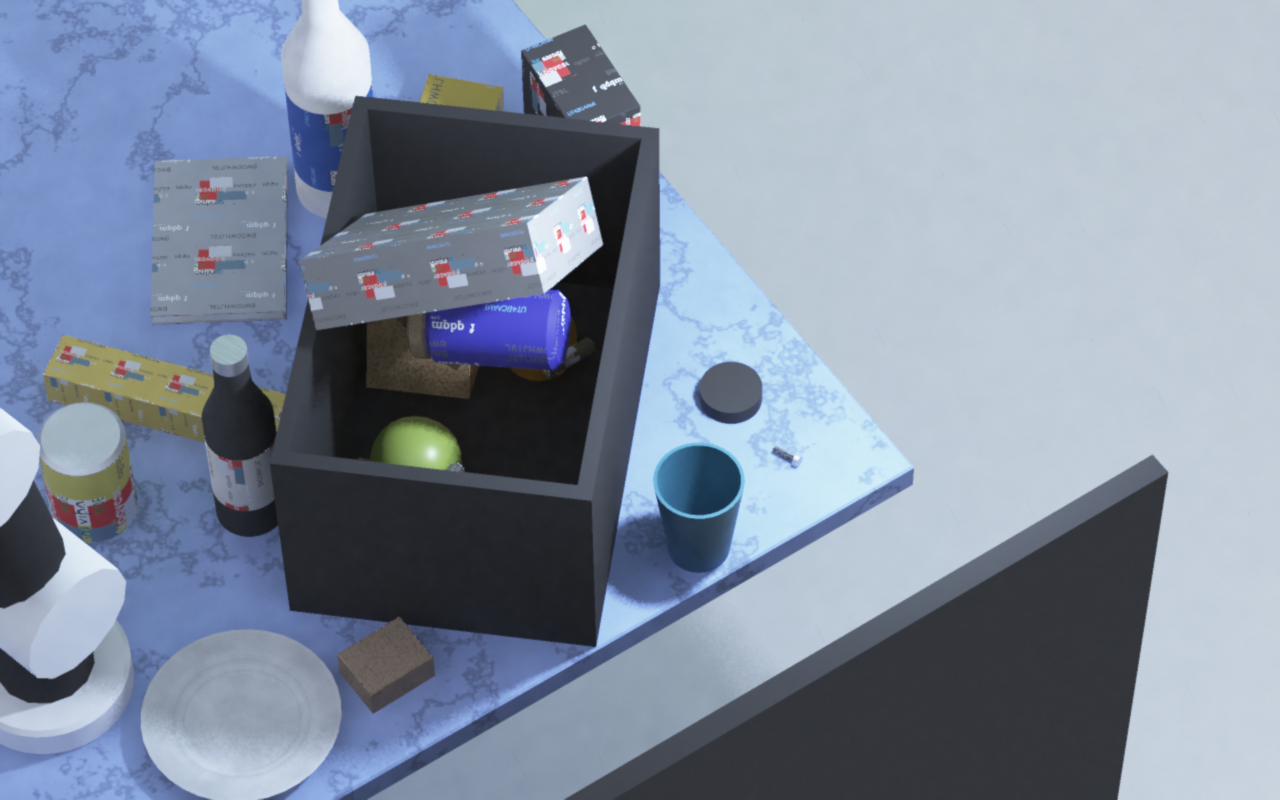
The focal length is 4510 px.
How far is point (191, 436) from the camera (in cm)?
387.7
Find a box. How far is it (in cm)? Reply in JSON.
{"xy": [451, 253], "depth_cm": 359.9}
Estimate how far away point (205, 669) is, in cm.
373.8
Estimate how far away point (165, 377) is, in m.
3.870
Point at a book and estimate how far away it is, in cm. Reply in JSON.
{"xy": [219, 240], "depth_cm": 398.9}
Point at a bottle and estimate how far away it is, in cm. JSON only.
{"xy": [239, 442], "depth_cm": 371.0}
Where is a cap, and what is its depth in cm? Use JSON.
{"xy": [731, 392], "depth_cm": 388.4}
